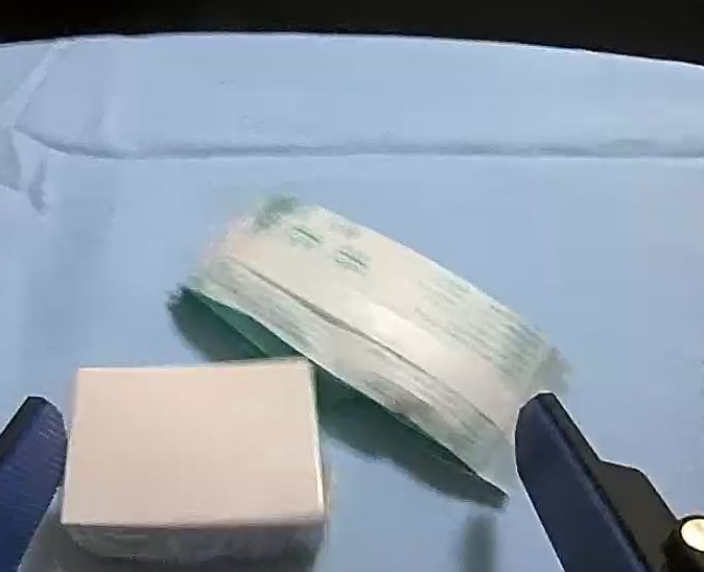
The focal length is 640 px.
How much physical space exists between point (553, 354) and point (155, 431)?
9.6 centimetres

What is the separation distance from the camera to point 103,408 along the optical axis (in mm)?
122

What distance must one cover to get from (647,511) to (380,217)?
0.385ft

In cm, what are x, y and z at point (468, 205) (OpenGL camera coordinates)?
(3.5, 2.4, -18.7)

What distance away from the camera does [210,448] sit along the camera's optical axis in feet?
0.390

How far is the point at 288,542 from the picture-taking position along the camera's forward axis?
0.119 metres

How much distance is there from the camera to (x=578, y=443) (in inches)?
3.94

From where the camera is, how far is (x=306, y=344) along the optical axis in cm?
14.2

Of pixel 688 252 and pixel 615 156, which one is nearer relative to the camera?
pixel 688 252

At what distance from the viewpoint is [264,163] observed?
19.0 cm

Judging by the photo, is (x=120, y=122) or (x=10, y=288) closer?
(x=10, y=288)

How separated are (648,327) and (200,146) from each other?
0.144m

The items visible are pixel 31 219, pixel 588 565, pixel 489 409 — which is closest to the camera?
pixel 588 565

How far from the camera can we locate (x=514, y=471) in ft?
0.461

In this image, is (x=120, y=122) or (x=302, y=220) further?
(x=120, y=122)

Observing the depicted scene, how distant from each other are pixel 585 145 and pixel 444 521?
0.453 feet

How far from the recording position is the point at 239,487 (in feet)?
0.374

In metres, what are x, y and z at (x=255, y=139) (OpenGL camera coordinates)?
(-0.030, 0.046, -0.196)

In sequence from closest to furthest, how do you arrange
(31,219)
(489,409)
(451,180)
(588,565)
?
(588,565)
(489,409)
(31,219)
(451,180)

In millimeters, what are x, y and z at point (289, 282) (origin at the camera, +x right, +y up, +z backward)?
(-14, 1, -149)

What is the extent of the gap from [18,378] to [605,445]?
0.473 feet

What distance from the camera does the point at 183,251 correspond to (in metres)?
0.169
